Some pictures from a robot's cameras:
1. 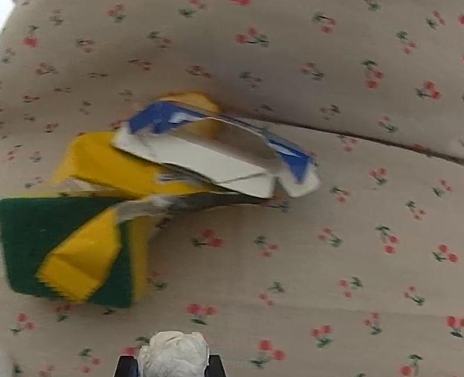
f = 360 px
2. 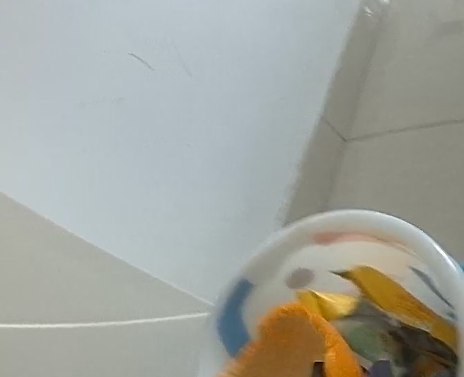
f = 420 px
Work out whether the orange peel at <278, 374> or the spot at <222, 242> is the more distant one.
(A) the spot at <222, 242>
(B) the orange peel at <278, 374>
(A)
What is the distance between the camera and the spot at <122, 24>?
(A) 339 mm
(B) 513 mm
(B)
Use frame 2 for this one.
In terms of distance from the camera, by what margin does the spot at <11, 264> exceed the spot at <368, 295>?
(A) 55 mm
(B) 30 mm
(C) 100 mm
(A)
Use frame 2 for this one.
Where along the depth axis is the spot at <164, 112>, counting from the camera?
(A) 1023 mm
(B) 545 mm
(B)
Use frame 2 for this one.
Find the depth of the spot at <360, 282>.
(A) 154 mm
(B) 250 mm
(B)
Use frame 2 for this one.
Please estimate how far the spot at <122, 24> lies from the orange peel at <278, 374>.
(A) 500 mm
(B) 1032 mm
(A)
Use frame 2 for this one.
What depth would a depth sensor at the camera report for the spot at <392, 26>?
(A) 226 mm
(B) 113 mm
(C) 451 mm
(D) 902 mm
(D)
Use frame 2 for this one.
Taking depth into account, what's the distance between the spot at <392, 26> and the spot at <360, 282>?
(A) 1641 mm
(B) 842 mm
(B)
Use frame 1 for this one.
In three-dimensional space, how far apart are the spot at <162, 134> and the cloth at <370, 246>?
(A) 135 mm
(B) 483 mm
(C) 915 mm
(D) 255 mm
(A)
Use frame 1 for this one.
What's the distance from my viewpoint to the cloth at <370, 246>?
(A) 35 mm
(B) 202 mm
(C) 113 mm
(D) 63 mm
(B)
